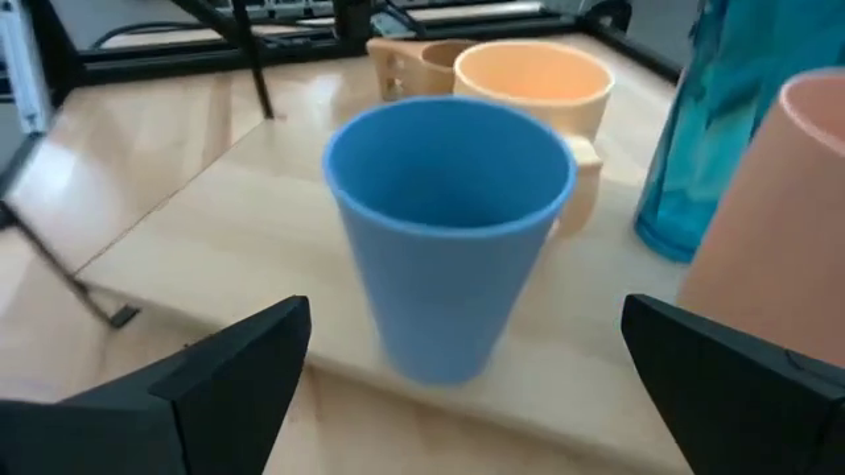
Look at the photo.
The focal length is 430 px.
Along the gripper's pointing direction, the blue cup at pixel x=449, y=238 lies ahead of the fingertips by 16 mm.
